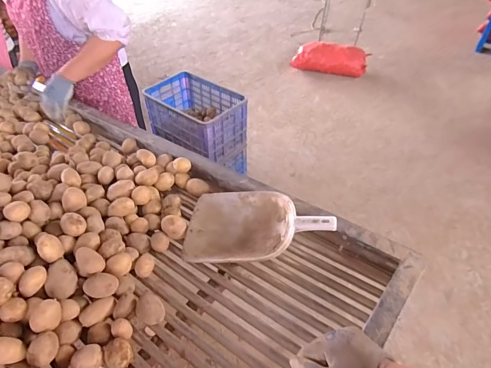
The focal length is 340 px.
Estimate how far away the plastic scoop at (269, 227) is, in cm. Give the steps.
Opposite edges: (188, 227), (337, 227)
Physical size ≈ 33.0 cm
Apparent size = 337 − 188 = 149 px
Depth = focal length × physical size / apparent size = 340 × 33.0 / 149 = 75.3 cm
